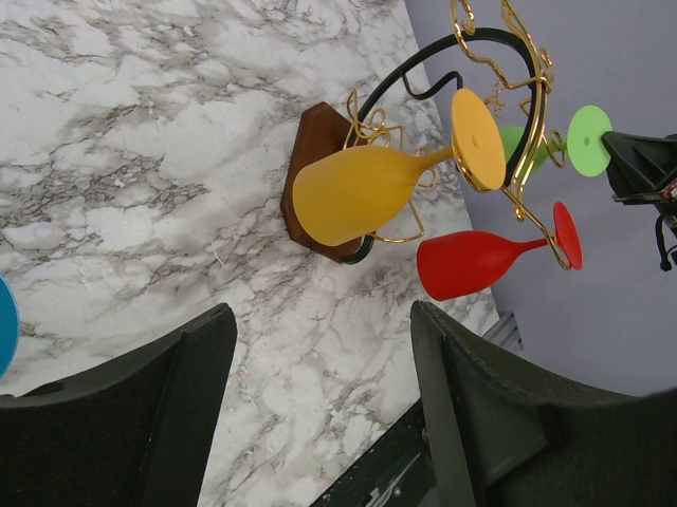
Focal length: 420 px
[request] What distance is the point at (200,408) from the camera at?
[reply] Approx. 0.111 m
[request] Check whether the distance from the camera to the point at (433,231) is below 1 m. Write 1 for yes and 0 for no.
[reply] 1
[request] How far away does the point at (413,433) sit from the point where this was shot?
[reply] Approx. 0.618 m
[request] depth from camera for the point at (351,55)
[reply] Approx. 0.667 m
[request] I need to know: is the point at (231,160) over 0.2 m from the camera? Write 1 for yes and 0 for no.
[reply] 1
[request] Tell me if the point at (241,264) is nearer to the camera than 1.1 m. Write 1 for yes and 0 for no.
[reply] 1
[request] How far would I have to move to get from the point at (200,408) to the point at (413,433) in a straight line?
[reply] Approx. 0.571 m
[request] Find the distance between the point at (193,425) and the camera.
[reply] Approx. 0.106 m
